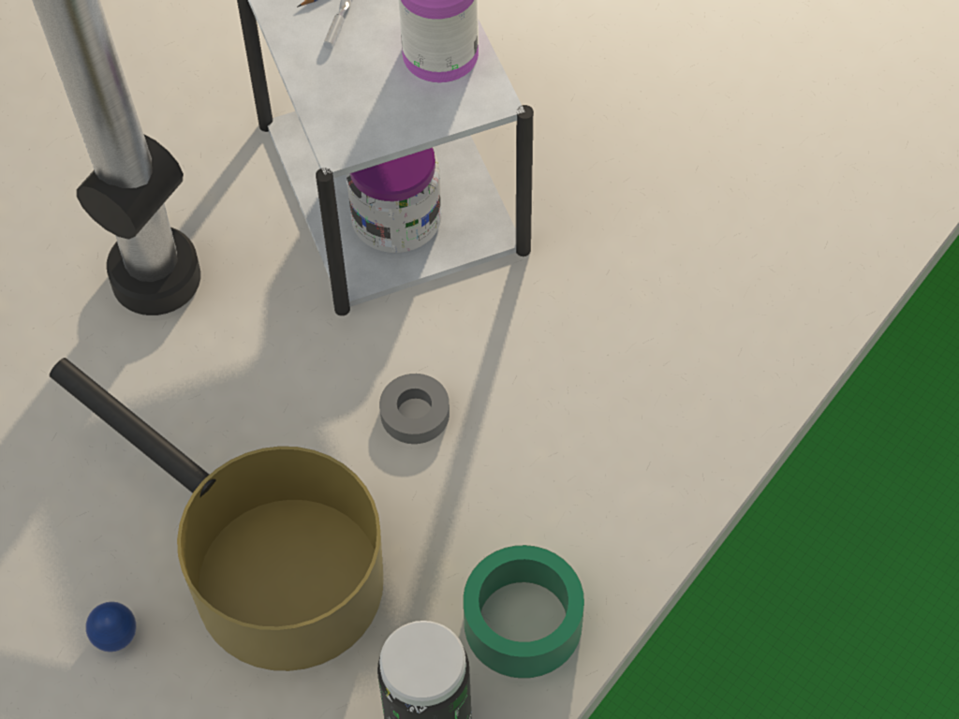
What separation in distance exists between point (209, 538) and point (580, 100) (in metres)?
0.602

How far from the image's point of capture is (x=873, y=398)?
2.584 m

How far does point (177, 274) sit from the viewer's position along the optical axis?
1843mm

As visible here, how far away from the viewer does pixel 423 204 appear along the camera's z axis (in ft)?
5.995

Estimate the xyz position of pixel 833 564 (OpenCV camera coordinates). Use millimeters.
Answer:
(444, 257, 2462)

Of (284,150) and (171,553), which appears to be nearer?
(171,553)

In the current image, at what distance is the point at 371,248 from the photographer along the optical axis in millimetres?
1886

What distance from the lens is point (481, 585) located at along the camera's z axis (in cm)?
166.3

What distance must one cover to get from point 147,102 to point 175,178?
273mm

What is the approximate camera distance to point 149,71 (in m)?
2.014

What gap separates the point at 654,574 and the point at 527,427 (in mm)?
184

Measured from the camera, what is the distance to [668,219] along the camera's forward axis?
75.24 inches

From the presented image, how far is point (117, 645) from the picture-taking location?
1661mm

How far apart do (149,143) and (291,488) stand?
1.082 feet

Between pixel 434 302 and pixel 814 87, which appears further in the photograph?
pixel 814 87

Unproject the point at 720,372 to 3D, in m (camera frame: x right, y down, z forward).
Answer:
(0.224, 0.012, 1.822)

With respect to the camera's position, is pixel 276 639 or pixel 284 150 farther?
pixel 284 150
